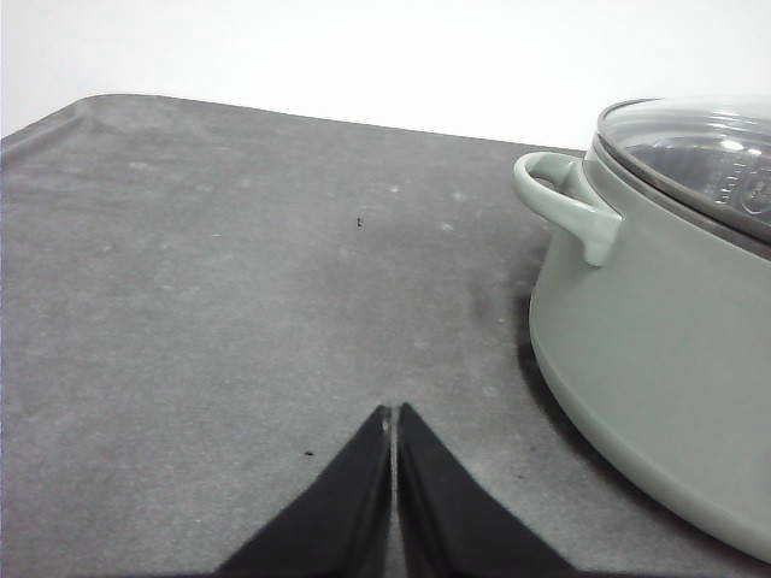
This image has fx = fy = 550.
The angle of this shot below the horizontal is 33°.
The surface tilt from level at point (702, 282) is 86°.
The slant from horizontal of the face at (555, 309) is 89°.
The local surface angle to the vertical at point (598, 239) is 0°.
